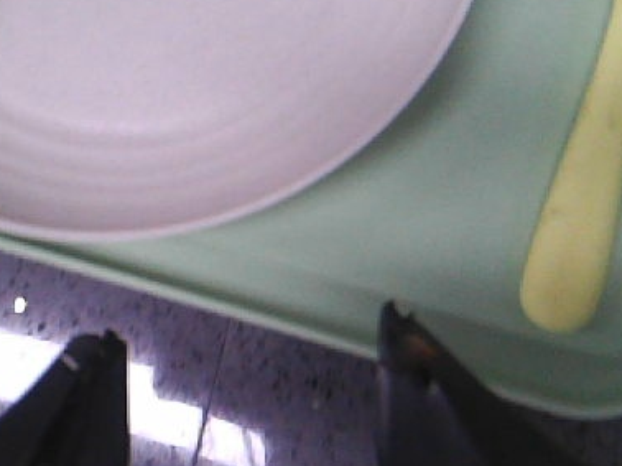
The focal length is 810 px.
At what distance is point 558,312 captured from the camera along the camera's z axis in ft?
0.82

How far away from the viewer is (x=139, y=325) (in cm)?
25.4

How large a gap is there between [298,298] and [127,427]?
0.14 m

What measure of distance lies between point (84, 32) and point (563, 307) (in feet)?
0.56

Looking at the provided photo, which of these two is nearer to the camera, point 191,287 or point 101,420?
point 101,420

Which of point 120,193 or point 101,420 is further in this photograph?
point 120,193

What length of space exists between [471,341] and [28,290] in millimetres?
138

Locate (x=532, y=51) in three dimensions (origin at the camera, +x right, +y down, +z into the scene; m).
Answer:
(0.069, -0.057, 0.259)

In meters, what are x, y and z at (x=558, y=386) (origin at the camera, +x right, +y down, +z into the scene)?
(0.071, 0.044, 0.248)

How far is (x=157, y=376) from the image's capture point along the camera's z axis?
0.25 metres

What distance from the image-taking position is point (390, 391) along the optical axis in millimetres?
110

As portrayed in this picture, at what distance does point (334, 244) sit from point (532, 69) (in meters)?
0.08

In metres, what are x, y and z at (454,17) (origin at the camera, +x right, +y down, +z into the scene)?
(0.040, -0.060, 0.227)

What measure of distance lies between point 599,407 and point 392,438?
153 mm

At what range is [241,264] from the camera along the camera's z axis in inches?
9.89

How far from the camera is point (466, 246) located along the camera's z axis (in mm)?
255

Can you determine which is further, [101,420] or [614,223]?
[614,223]

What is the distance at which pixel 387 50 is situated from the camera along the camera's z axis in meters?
0.24

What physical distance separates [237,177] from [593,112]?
0.11 meters

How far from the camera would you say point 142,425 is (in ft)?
0.83

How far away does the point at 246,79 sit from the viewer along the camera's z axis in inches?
10.06
